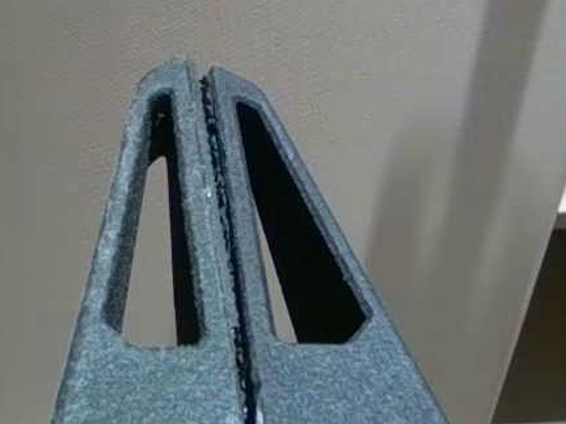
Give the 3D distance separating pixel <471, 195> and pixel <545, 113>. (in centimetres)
6.8 cm
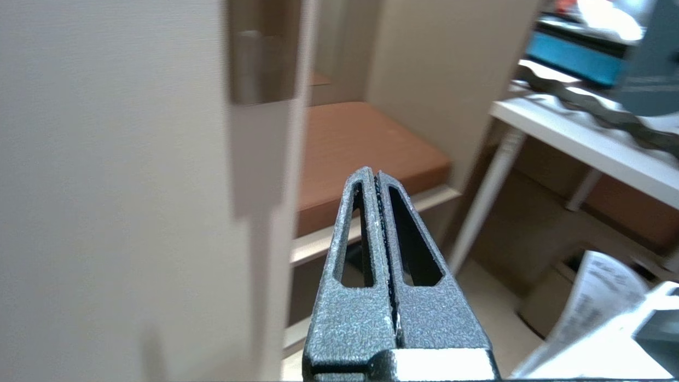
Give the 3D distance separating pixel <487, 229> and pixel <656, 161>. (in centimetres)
90.6 cm
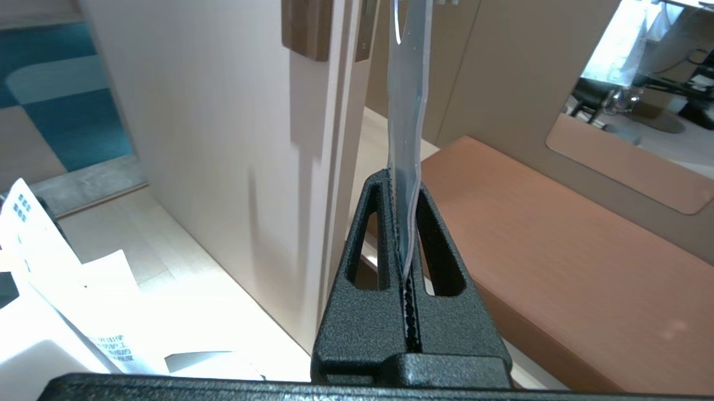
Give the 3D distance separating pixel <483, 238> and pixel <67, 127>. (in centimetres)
155.8 cm
